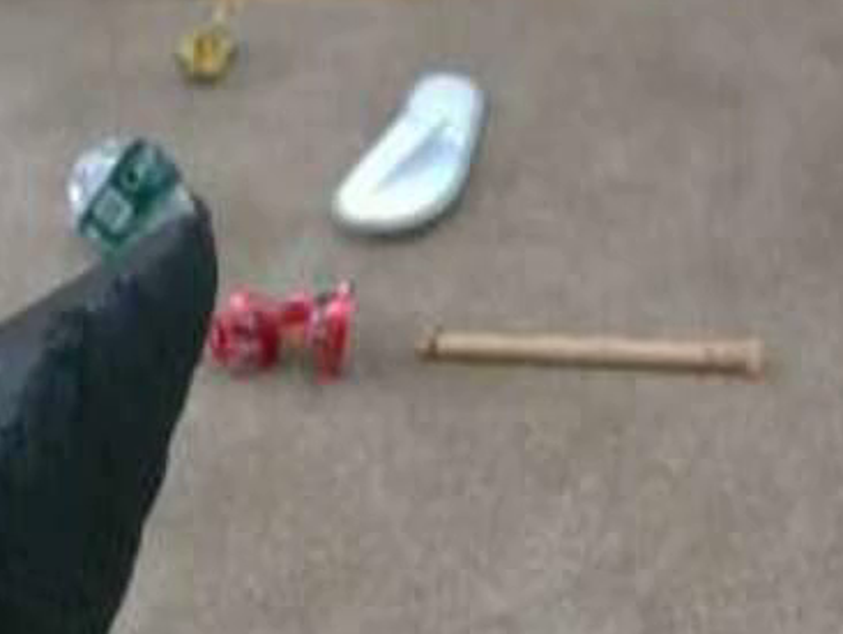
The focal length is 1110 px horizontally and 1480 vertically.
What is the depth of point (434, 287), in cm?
93.2
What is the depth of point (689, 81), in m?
1.21
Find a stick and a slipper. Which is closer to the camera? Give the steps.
Stick: at (738, 356), depth ≈ 83.9 cm
Slipper: at (408, 178), depth ≈ 100.1 cm
Compare the depths: 83.9 < 100.1
Closer: stick
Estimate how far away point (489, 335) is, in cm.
86.3
